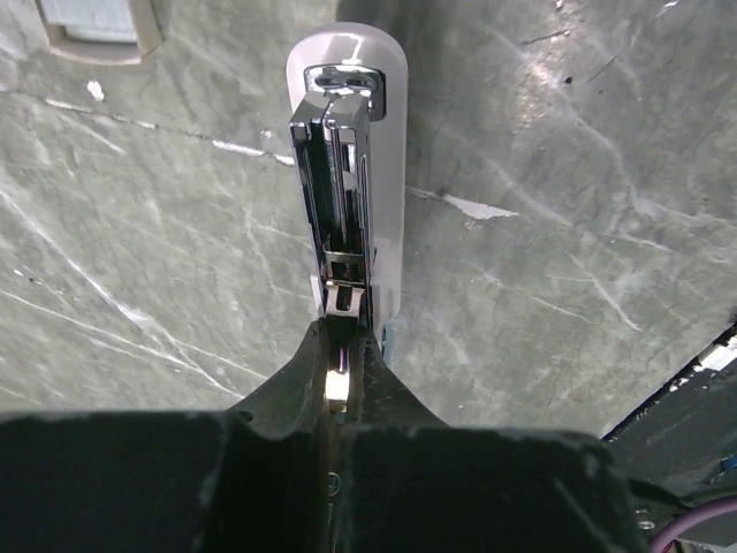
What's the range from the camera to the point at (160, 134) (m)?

Depth: 0.162 meters.

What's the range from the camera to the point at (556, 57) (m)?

Depth: 0.126 meters.

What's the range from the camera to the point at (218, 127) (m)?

Depth: 0.157 meters.

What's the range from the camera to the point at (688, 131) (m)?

Depth: 0.134 meters.

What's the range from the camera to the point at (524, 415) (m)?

Depth: 0.244 meters.

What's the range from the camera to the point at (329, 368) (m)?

Depth: 0.104 meters.

